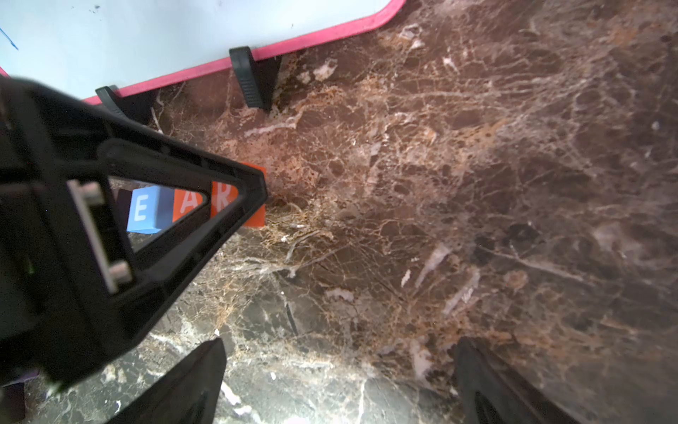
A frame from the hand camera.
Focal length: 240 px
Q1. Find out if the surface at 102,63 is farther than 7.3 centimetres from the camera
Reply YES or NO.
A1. YES

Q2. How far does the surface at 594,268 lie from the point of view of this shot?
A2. From the lens, the surface at 594,268 is about 9.5 centimetres away.

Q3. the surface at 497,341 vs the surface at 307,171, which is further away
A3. Out of the surface at 497,341 and the surface at 307,171, the one further from the camera is the surface at 307,171.

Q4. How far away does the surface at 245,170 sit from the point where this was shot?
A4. Looking through the camera, the surface at 245,170 is about 11.0 centimetres away.

